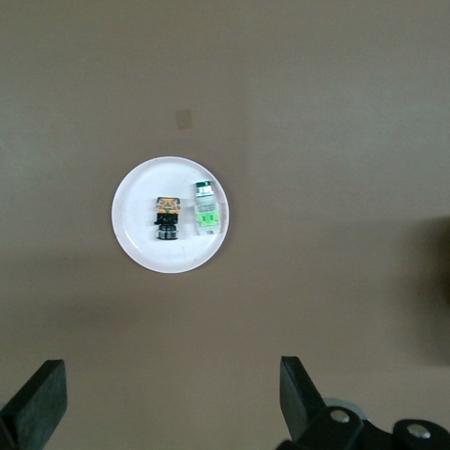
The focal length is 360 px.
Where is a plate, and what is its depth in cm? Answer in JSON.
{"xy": [169, 175], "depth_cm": 58.1}
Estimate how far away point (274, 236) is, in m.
0.593
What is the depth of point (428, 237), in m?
0.588
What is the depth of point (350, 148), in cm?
57.4
